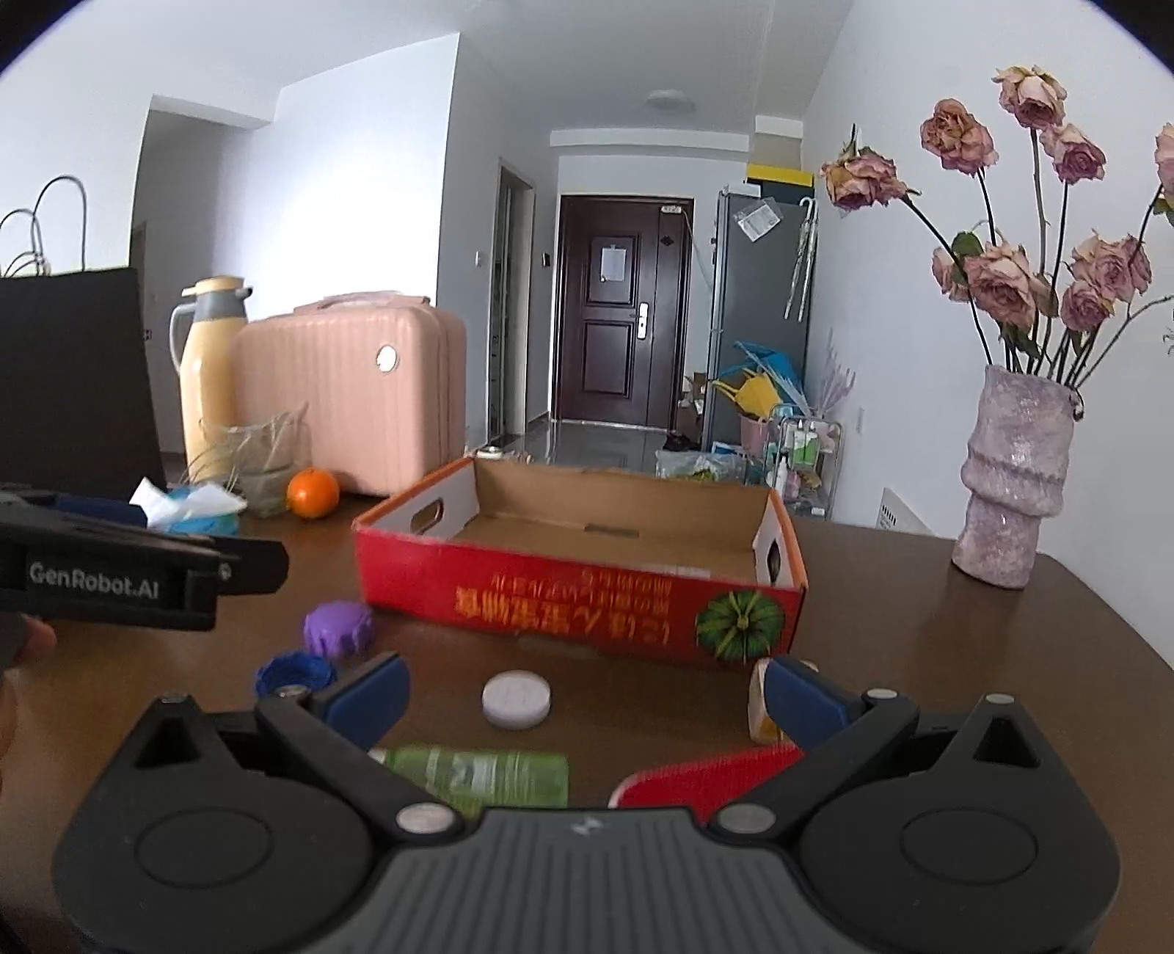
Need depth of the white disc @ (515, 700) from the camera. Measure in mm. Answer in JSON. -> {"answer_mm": 314}
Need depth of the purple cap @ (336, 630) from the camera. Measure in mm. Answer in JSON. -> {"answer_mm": 351}
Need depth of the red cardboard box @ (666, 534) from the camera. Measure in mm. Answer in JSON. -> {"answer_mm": 575}
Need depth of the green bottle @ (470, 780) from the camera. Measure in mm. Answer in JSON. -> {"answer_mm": 227}
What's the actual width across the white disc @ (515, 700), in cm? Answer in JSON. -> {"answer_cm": 4.1}
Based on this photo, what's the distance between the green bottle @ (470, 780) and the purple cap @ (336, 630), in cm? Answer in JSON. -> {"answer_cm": 18.0}
